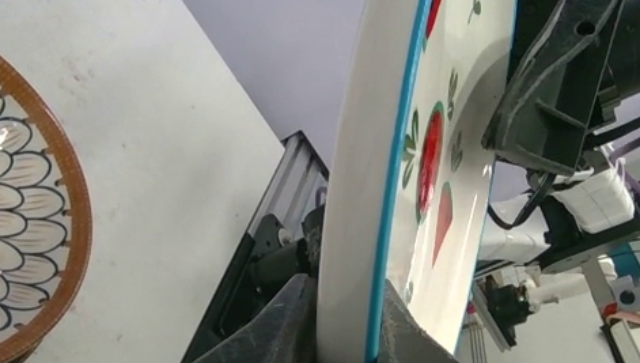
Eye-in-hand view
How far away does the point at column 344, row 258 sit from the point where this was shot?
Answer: It's roughly 3.7 inches from the lens.
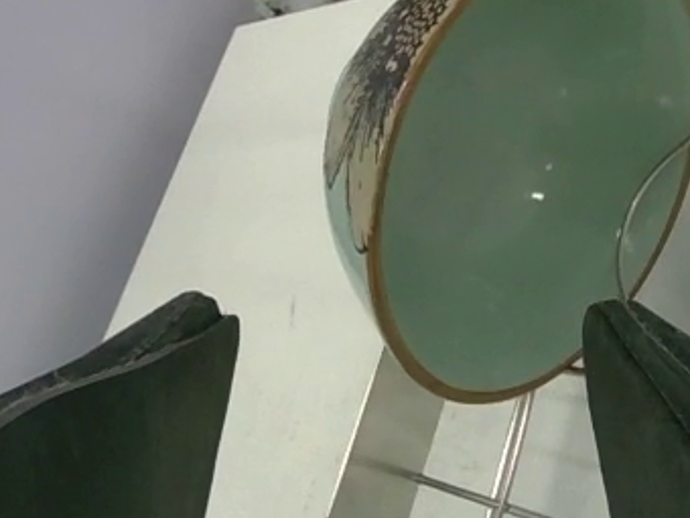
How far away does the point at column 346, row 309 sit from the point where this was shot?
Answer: It's roughly 16.0 inches from the lens.
